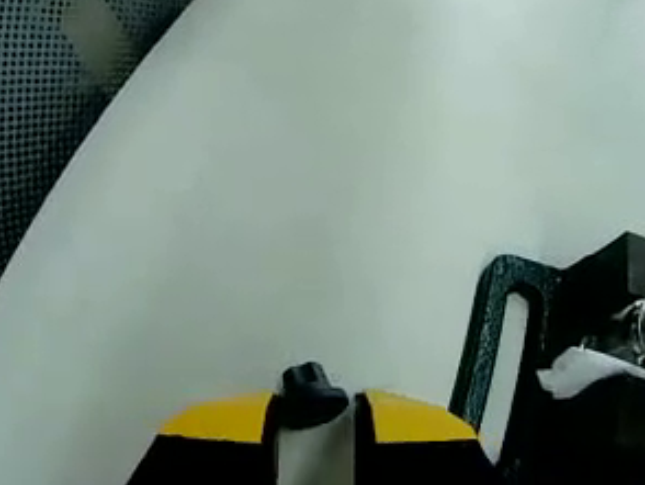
Q: Looking at this photo, would you say the vise at 617,374 is nearer to the camera than the rubber stopper at 310,380? Return a boolean.
A: True
Q: Which is at less depth: the point at 352,1 or the point at 231,343?
A: point at 231,343
Q: Verify: the point at 161,23 has smaller depth from the camera than the point at 477,369. Return a boolean.
A: False
Q: Where along the depth axis is the point at 288,448, counting from the camera? Measure in inches.
A: 5.0
Q: i need the depth for the point at 14,319
Measure in inches.
A: 5.3
